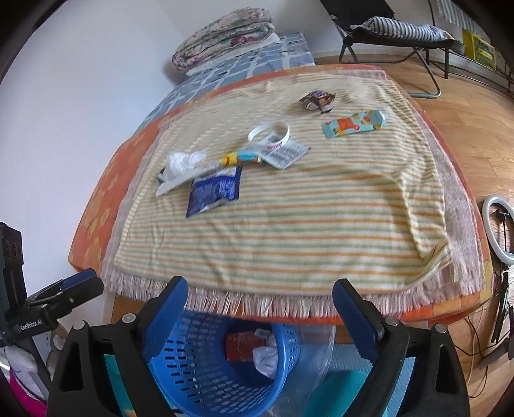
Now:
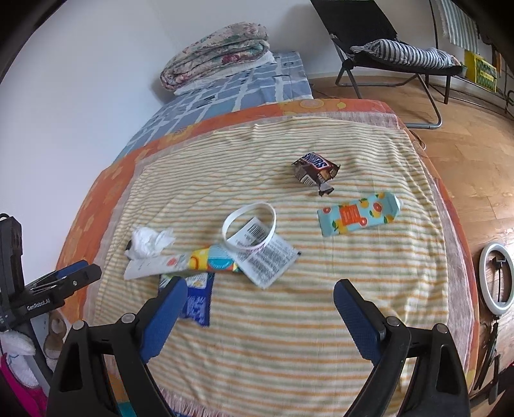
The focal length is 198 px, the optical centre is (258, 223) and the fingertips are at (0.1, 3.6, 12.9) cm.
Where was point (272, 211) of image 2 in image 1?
[286, 126]
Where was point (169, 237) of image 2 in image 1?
[201, 153]
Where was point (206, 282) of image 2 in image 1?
[235, 171]
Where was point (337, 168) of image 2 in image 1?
[333, 97]
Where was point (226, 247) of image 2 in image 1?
[251, 148]
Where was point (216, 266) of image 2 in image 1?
[244, 159]
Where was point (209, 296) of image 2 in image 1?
[238, 180]
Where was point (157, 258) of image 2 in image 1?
[190, 170]
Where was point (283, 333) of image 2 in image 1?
[302, 199]
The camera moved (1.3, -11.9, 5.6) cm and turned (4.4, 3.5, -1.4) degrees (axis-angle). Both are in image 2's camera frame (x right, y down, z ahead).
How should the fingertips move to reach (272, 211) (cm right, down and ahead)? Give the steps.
In image 1: (286, 126)
Lens distortion: too large to triangulate
Depth by eye ≈ 25.2 cm
Right of the camera = (x − centre x) × depth / focal length = (272 − 258) × 25.2 / 198 = 1.8 cm
Down from the camera = (y − centre y) × depth / focal length = (211 − 223) × 25.2 / 198 = -1.5 cm
Offset = (right, down, depth) − fingertips = (1.8, -1.5, 25.2) − (0.1, 3.6, 12.9) = (1.7, -5.1, 12.3) cm
If I closed now, would that point be between the fingertips? no
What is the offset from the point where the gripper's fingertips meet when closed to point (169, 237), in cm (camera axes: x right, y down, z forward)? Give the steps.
In image 1: (201, 153)
Lens distortion: too large to triangulate
Depth by eye ≈ 26.5 cm
Right of the camera ≈ -12.9 cm
Down from the camera ≈ 2.1 cm
Offset = (right, down, depth) − fingertips = (-12.9, 2.1, 26.5) − (0.1, 3.6, 12.9) = (-13.0, -1.5, 13.6) cm
If I closed now, would that point be between the fingertips? no
